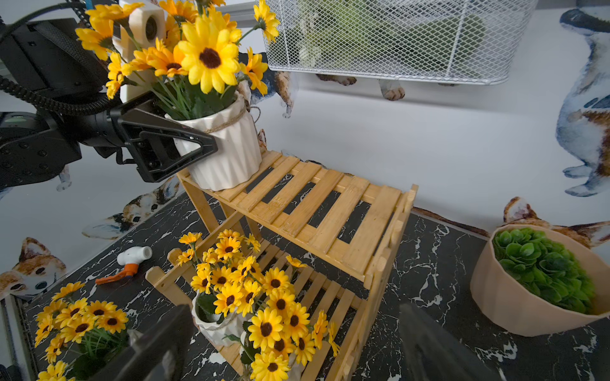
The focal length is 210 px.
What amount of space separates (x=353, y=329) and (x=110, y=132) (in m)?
0.431

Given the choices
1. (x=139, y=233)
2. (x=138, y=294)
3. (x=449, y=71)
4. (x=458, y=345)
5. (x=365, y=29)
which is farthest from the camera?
(x=139, y=233)

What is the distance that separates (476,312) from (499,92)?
35.9 cm

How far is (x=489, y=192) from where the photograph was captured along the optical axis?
0.454 m

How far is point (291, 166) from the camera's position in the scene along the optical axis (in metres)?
0.273

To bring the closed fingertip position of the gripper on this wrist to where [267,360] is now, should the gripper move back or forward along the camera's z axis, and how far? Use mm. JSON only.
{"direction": "forward", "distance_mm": 131}

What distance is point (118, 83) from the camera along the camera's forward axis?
18.6 centimetres

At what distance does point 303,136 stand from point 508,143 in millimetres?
473

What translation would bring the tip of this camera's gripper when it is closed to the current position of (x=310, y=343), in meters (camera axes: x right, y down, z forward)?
(0.018, 0.122, 0.166)

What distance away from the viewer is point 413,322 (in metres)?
0.082

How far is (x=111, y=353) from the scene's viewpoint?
1.096ft

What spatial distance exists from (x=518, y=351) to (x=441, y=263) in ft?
0.506

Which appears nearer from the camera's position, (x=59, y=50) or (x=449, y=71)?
(x=59, y=50)

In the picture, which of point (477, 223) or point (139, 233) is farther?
point (139, 233)

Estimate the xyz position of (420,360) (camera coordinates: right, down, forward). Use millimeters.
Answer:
(46, 58, 79)

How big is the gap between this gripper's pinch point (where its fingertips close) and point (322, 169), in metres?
0.186

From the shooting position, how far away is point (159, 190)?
735 millimetres

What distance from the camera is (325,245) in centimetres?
18.1

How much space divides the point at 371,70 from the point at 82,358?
0.600 meters

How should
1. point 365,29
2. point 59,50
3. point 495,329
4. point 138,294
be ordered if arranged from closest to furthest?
point 59,50 < point 365,29 < point 495,329 < point 138,294

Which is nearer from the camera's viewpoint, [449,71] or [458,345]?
[458,345]

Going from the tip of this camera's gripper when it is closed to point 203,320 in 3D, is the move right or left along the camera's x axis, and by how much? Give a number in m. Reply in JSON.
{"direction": "left", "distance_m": 0.041}

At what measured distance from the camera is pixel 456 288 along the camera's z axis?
412 mm

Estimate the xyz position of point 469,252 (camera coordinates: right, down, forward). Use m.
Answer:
(0.375, 0.121, 0.459)

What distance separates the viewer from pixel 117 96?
0.226 m

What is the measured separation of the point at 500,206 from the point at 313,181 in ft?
1.529

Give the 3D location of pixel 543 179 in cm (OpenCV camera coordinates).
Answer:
(45.5, -2.2, 39.1)
